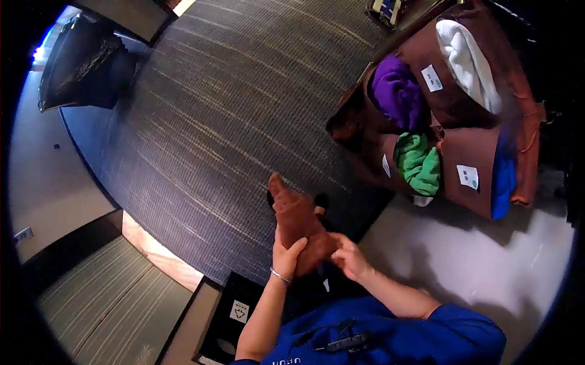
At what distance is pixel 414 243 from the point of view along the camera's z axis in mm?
616

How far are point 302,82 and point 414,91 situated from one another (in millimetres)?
783

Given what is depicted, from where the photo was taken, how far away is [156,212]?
107.1 cm

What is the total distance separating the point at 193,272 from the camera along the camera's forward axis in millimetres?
1137

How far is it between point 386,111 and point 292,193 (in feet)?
0.88

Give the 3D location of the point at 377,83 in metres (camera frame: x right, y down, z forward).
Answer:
(0.170, -0.199, 0.318)

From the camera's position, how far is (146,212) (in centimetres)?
107.2

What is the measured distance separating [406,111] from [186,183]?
1170 mm

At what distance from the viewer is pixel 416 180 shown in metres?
0.34

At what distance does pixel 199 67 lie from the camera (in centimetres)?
91.1

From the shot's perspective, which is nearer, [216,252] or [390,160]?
[390,160]

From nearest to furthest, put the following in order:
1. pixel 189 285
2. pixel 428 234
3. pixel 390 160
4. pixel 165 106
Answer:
1. pixel 390 160
2. pixel 428 234
3. pixel 165 106
4. pixel 189 285

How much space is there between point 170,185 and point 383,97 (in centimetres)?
124.0

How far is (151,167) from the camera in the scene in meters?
1.02

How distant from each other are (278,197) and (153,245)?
4.555 feet

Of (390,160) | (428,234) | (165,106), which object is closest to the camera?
(390,160)

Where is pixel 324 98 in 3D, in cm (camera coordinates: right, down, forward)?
(16.7, -45.5, 96.7)

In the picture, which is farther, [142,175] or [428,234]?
[142,175]

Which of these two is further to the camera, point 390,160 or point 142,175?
point 142,175

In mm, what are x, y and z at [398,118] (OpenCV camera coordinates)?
(206, -122, 315)

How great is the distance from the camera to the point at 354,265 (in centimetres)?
35.2

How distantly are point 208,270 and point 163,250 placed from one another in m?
0.40

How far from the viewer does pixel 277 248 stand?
391mm
